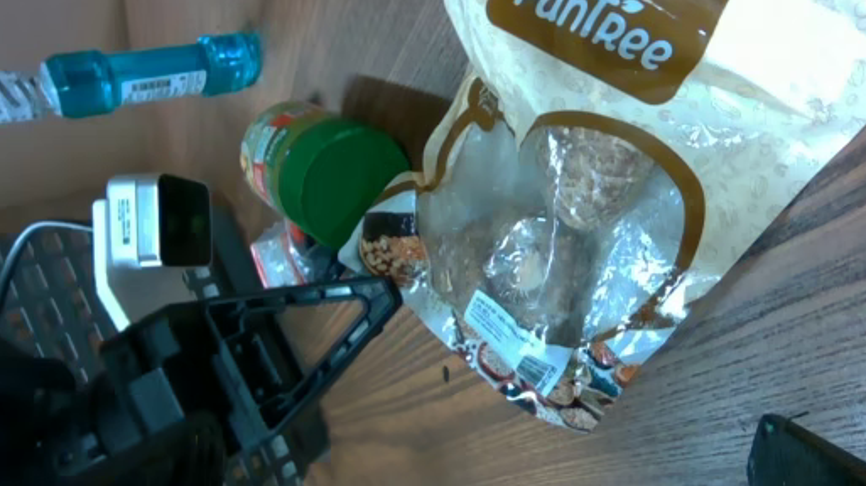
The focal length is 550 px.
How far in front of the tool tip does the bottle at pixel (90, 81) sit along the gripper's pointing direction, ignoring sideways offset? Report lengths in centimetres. Looks like 29.3cm.
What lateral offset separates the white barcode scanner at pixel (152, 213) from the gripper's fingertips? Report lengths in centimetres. For the white barcode scanner at pixel (152, 213): 14.5cm to the left.
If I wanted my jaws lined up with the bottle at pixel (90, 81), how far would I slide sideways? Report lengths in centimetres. About 26.3cm to the left.
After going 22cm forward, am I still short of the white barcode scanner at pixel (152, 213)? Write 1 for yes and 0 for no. 0
